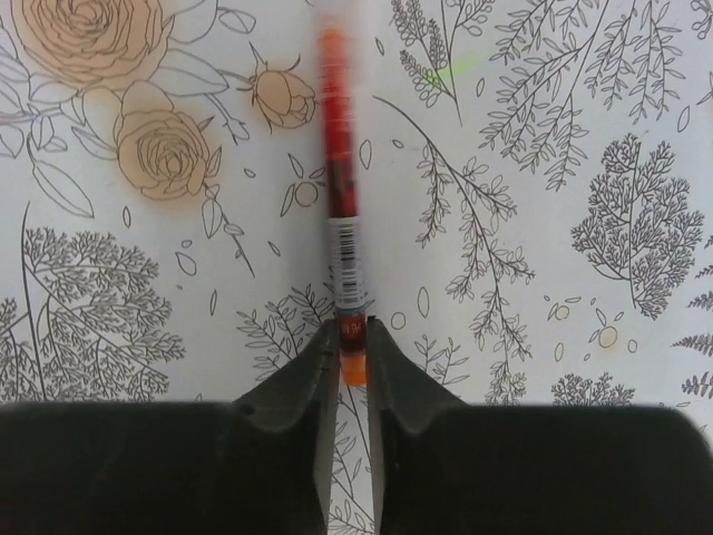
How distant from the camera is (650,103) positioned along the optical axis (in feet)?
0.520

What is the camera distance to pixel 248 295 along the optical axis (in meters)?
0.145

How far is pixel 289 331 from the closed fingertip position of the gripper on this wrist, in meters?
0.022

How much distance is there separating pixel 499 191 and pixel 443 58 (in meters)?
0.048

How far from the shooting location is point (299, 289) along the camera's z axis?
0.148m

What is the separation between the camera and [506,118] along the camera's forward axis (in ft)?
0.488

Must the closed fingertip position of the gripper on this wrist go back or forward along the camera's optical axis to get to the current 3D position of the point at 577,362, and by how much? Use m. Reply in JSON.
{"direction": "forward", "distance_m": 0.028}

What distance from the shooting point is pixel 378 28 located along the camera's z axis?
5.29 inches

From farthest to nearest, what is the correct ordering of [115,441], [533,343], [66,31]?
1. [533,343]
2. [66,31]
3. [115,441]

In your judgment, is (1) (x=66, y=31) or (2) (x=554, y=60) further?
(2) (x=554, y=60)

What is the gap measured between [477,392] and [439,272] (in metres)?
0.052

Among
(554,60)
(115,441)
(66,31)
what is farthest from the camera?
(554,60)

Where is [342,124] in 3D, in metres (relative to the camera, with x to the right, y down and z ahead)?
(-0.004, -0.046, 0.136)

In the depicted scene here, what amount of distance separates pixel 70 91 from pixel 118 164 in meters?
0.022

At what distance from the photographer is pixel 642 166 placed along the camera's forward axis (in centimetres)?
16.4

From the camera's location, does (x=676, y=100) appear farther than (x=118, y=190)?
Yes

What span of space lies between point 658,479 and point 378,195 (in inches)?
4.82

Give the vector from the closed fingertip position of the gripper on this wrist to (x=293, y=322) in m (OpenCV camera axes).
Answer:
(-0.020, -0.002, 0.000)

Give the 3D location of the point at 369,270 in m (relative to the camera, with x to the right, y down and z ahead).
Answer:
(0.004, -0.001, 0.151)

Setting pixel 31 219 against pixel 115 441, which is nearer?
pixel 115 441

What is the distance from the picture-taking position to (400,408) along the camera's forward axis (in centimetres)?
7.6

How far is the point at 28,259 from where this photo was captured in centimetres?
12.9

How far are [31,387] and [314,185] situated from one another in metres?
0.110

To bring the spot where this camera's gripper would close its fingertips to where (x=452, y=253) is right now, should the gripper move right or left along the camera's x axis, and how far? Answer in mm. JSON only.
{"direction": "right", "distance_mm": 35}

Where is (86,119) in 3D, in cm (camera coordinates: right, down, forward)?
(-7.8, -4.4, 12.4)

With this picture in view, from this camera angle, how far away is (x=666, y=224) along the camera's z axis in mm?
172

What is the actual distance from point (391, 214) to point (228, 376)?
78mm
